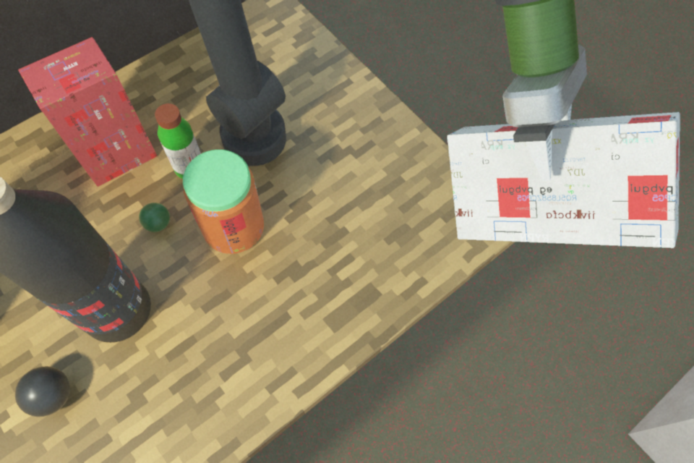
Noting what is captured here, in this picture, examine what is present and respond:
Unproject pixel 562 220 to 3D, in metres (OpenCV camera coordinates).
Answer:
(0.168, -0.009, 0.452)

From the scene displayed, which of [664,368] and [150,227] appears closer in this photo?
[150,227]

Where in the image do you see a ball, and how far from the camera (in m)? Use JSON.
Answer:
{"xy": [154, 217], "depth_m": 0.761}

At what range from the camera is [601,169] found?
16.71 inches

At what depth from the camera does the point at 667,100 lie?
73.56 inches

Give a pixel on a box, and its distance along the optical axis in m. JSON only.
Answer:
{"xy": [584, 189], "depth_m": 0.435}

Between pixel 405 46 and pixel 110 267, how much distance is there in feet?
5.064

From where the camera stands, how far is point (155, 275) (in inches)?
30.14

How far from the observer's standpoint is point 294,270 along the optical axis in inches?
30.46

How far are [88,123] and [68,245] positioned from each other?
250 millimetres

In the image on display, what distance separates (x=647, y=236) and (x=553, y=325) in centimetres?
118.7

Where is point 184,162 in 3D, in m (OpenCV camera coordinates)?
(-0.221, -0.094, 0.788)

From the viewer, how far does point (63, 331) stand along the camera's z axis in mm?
730

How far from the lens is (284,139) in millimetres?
840

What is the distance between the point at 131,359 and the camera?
71.8 cm

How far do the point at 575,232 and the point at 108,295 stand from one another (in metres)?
0.472

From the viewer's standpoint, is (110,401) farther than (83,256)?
Yes

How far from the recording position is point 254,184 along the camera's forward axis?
2.278 feet

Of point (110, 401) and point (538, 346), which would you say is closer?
point (110, 401)
